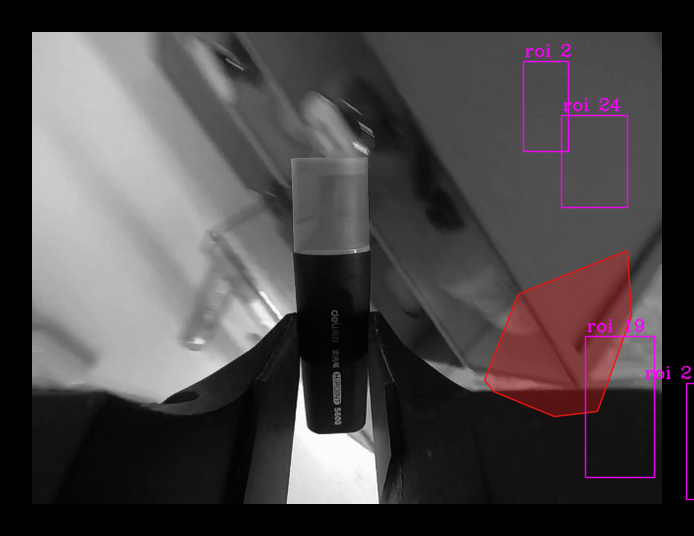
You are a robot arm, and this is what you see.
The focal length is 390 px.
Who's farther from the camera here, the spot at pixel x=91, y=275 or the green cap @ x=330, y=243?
The spot at pixel x=91, y=275.
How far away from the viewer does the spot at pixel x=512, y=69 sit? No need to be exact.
19cm.
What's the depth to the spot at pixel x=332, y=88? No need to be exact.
19cm.
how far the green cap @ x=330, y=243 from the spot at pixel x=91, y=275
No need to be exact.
27cm.
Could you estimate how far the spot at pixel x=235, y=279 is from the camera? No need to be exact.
34cm.
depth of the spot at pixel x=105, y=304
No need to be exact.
31cm.
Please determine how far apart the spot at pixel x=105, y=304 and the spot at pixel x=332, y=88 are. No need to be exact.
25cm.
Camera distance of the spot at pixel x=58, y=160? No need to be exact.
30cm.
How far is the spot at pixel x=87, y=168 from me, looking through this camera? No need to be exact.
31cm.
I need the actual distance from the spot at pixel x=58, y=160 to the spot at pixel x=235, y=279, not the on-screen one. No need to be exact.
17cm.
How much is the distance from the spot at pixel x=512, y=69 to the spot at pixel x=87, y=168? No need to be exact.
32cm.
